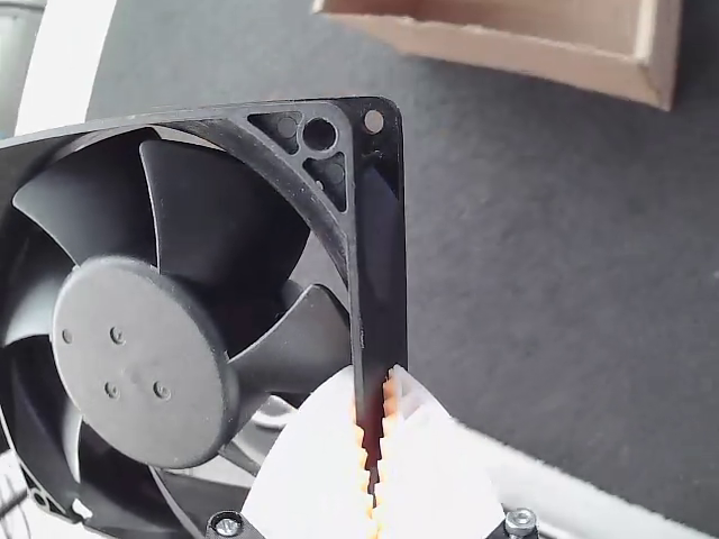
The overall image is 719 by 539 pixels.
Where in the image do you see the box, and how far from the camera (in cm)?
[528,39], 24.7 cm

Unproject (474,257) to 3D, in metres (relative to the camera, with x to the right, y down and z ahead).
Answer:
(0.061, -0.014, 0.350)

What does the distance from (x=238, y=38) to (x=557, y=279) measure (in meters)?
0.31

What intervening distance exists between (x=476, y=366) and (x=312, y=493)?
0.26 metres

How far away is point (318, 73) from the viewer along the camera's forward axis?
40.6 cm

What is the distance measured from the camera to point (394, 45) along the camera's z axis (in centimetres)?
35.6

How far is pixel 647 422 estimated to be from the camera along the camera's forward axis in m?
0.29

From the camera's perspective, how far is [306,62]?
41.2cm

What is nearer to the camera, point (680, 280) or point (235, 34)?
point (680, 280)

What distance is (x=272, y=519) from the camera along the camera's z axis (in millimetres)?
99

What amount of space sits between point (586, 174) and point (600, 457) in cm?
15.6

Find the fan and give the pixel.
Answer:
(169, 326)

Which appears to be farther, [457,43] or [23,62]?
[23,62]

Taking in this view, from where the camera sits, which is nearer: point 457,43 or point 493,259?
point 457,43

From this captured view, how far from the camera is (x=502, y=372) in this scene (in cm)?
34.4

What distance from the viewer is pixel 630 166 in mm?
296

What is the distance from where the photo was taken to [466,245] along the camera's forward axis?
353 millimetres

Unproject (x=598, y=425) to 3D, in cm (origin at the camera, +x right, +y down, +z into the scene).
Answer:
(12.6, 7.8, 31.2)

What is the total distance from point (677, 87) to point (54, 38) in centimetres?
72.5
